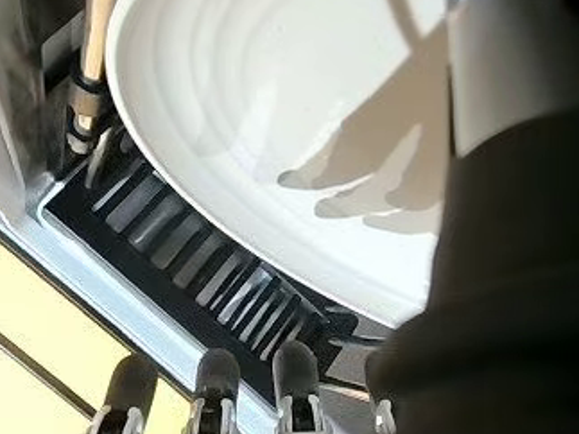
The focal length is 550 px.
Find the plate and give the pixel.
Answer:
(275, 92)

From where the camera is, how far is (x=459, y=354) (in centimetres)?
5.4

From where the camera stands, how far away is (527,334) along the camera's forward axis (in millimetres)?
51

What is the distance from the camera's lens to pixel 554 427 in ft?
0.154

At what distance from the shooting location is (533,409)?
4.9cm

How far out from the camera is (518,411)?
0.161 feet
